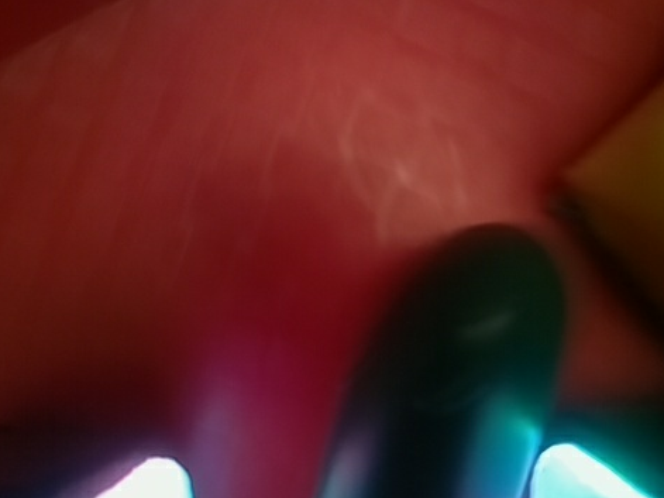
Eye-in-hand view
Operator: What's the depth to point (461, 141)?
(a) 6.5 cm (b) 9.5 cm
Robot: (a)
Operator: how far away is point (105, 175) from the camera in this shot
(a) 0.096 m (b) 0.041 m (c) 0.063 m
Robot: (c)
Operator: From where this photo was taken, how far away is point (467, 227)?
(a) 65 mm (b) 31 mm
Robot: (a)
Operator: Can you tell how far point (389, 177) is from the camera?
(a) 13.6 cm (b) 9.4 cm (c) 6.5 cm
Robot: (c)
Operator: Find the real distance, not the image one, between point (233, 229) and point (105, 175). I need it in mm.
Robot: 19 mm.
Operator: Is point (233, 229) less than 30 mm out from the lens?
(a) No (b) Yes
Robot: (a)
